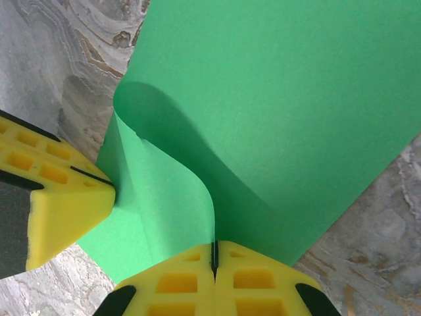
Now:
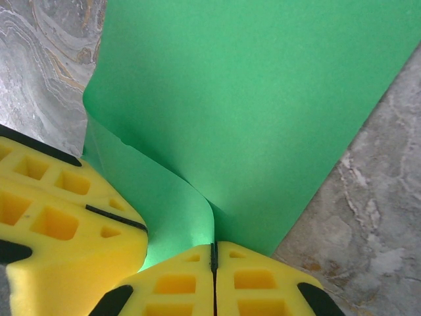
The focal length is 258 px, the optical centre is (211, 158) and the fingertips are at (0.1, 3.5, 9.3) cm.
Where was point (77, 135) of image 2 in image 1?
[103, 122]
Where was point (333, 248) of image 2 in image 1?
[383, 241]
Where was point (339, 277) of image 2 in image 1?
[387, 270]
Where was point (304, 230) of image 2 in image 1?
[354, 223]
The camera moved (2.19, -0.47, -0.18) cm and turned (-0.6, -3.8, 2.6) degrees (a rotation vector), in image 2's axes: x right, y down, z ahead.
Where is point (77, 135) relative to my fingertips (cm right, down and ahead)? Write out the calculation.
Match in image 1: (103, 122)
Lens distortion: small
Without the rotation = (103, 122) rotated by (0.6, 3.8, -2.6) degrees = (121, 125)
Shift in x = 121 - 77 = 44 px
Pixels from centre = 121 - 211 = -90 px
Depth = (focal length * move right - pixels from centre * move ahead) / shift = (258 * 2.19 - (-90) * (-0.18)) / 44 = (565.02 - 16.2) / 44 = 548.82 / 44 = 12.5 cm
Right of the camera = (x - centre x) * depth / focal length = (77 - 211) * 12.5 / 258 = -6.5 cm
Down from the camera = (y - centre y) * depth / focal length = (135 - 158) * 12.5 / 258 = -1.1 cm
From the fingertips = (right, down, depth) - fingertips = (-6.5, -1.1, 12.5) - (0.1, 3.5, 9.3) = (-6.6, -4.6, 3.2) cm
Would the fingertips close on that exact spot? no
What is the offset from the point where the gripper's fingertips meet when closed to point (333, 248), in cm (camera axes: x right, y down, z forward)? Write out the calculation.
Match in image 1: (383, 241)
Lens distortion: small
Without the rotation = (383, 241) rotated by (0.6, 3.8, -2.6) degrees = (412, 233)
Shift in x = 412 - 333 = 79 px
Pixels from centre = 412 - 211 = 201 px
Depth = (focal length * move right - pixels from centre * move ahead) / shift = (258 * 2.19 - 201 * (-0.18)) / 79 = (565.02 - (-36.18)) / 79 = 601.2 / 79 = 7.6 cm
Right of the camera = (x - centre x) * depth / focal length = (333 - 211) * 7.6 / 258 = 3.6 cm
Down from the camera = (y - centre y) * depth / focal length = (248 - 158) * 7.6 / 258 = 2.7 cm
From the fingertips = (right, down, depth) - fingertips = (3.6, 2.7, 7.6) - (0.1, 3.5, 9.3) = (3.5, -0.8, -1.7) cm
Would the fingertips close on that exact spot? maybe
